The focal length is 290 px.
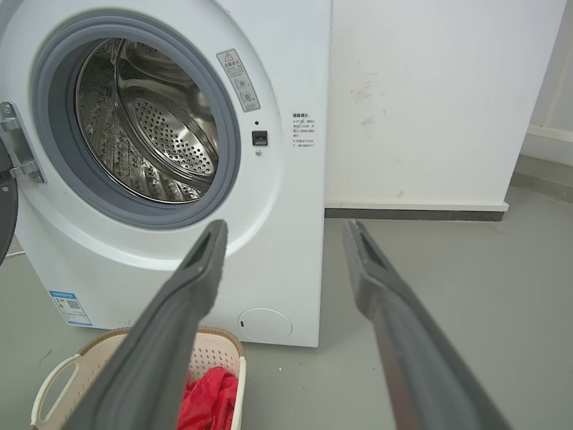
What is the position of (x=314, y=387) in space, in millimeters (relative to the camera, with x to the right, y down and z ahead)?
(55, 352, 602)

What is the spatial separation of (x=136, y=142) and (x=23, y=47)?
0.44 m

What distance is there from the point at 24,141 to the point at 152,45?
0.29 m

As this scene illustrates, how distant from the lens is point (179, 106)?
793 millimetres

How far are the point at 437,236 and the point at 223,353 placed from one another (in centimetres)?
82.4

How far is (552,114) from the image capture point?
128.3 cm

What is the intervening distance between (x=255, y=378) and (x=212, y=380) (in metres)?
0.13

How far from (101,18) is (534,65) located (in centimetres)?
109.0

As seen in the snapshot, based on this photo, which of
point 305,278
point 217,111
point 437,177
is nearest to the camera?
point 217,111

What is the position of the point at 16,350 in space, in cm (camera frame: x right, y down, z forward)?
(-65.7, 32.9, 68.0)

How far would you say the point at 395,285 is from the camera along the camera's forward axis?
0.263ft

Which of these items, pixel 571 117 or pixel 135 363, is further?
pixel 571 117

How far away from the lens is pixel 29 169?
1.610 feet

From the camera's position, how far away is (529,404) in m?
0.56

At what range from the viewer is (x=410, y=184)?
105.5 cm

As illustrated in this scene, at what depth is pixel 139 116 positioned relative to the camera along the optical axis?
2.665 feet

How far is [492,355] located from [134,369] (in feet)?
2.65

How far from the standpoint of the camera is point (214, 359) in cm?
56.5

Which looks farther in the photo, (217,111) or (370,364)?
(370,364)

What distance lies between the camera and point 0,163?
44.8 centimetres

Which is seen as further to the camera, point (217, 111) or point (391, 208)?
point (391, 208)

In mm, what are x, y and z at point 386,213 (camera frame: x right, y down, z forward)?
(370, -6, 1116)

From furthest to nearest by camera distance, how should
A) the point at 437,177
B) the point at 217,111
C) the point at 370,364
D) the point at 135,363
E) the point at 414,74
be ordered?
the point at 437,177, the point at 414,74, the point at 370,364, the point at 217,111, the point at 135,363
